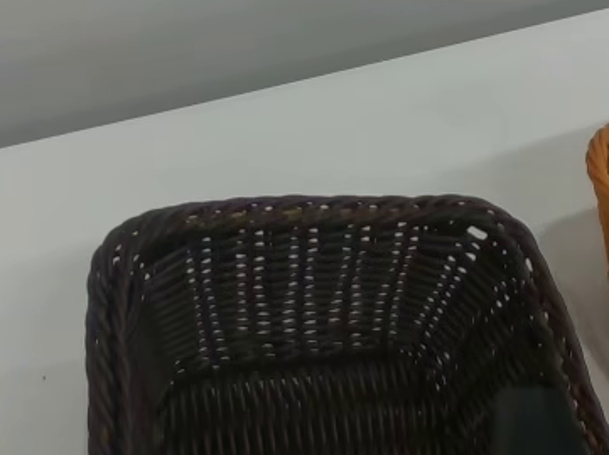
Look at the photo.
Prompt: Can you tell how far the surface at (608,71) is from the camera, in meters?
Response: around 0.710 m

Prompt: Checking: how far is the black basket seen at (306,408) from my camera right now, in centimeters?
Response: around 51.4 cm

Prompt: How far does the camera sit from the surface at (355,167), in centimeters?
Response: around 63.8 cm

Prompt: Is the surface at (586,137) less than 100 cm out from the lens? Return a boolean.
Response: true

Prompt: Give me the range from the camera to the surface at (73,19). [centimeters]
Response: around 66.5 cm

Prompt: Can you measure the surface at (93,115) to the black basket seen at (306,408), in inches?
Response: around 12.3 in

